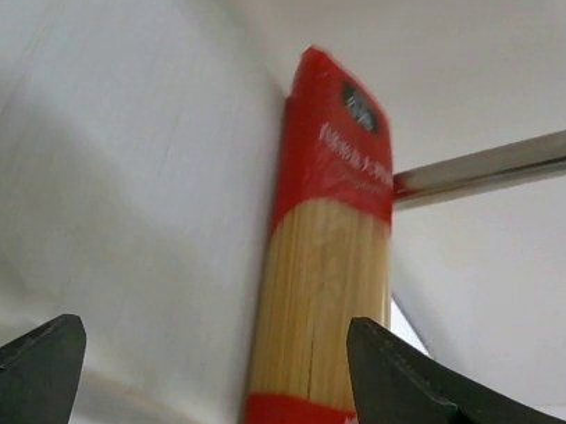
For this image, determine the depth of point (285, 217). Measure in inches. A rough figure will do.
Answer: 11
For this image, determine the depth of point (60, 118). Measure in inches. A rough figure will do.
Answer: 7
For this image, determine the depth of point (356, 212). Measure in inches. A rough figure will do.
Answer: 12
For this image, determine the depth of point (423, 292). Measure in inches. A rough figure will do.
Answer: 26
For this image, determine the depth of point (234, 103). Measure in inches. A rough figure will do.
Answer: 11
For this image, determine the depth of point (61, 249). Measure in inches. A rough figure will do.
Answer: 7
